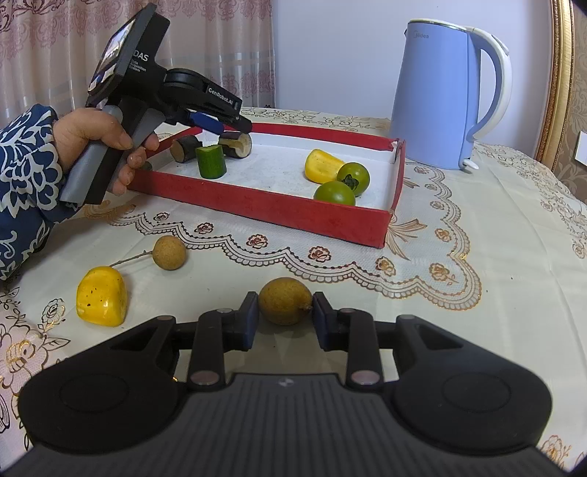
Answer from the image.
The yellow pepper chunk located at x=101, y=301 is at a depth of 14.2 cm.
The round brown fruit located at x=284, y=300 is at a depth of 13.4 cm.
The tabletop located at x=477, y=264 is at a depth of 19.4 cm.
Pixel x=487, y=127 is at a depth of 28.6 cm.
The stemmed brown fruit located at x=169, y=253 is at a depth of 18.6 cm.
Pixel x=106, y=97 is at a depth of 18.0 cm.
